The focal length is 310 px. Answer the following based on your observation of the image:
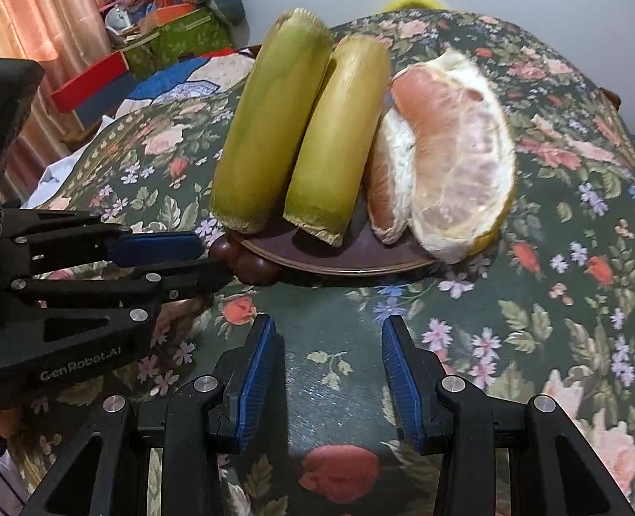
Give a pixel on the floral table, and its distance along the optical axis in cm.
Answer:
[590, 317], 11.3 cm

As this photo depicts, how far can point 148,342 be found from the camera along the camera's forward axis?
97 mm

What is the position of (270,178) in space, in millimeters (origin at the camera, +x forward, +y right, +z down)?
(146, -23, -38)

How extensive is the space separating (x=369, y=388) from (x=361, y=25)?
1.969 ft

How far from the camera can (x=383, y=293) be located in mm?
139

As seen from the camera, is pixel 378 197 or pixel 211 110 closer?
pixel 378 197

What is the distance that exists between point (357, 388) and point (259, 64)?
14.8cm

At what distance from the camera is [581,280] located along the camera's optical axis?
12.8cm

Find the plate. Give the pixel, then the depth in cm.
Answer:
(336, 263), 14.5 cm

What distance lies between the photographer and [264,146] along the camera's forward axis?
13.7 cm

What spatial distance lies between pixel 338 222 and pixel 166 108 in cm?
32.9

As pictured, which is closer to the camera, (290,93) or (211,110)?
(290,93)

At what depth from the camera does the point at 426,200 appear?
0.429 feet

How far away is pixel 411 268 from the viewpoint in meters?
0.134

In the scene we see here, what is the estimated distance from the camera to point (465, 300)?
13.0 cm

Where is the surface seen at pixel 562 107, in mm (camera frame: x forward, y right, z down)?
(265, 300, -183)

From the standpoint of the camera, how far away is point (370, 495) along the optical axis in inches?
3.52

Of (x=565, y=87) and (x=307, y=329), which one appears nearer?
(x=307, y=329)

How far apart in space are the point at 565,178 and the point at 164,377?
0.273 metres
